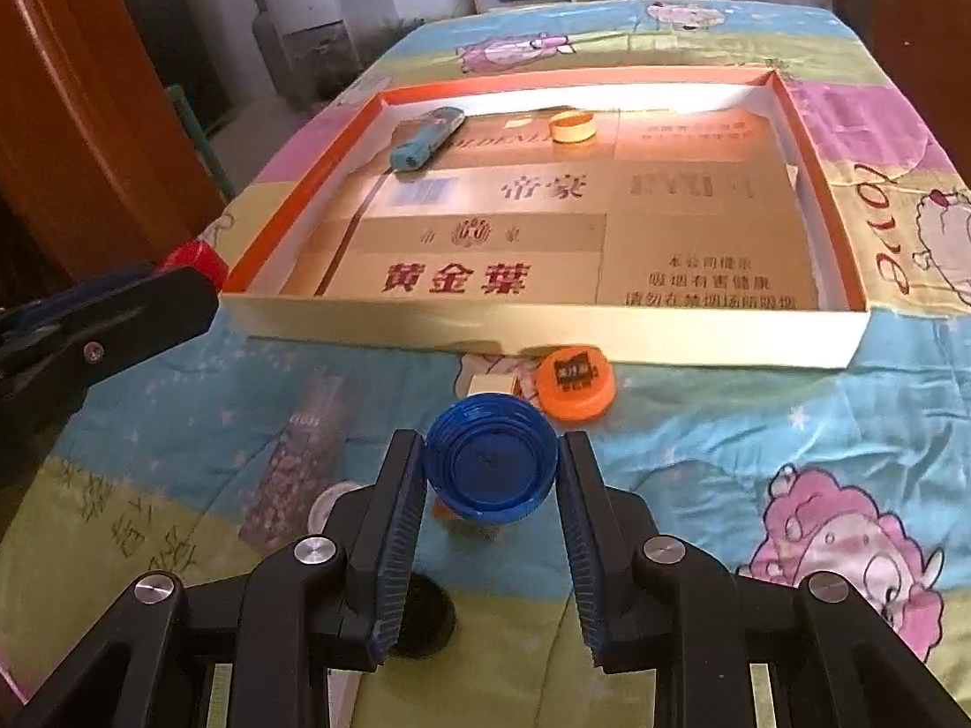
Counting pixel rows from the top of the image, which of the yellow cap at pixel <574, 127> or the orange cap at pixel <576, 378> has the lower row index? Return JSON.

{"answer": "the yellow cap"}

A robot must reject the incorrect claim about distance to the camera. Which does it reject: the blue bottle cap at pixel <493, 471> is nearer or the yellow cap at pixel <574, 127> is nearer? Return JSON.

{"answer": "the yellow cap is nearer"}

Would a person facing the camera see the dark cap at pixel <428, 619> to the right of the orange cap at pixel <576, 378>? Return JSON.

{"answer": "yes"}

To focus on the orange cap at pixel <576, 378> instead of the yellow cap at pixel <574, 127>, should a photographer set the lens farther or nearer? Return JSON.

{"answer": "nearer"}

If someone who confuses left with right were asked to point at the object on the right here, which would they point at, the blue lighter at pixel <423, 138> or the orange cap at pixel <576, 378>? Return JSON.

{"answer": "the blue lighter"}

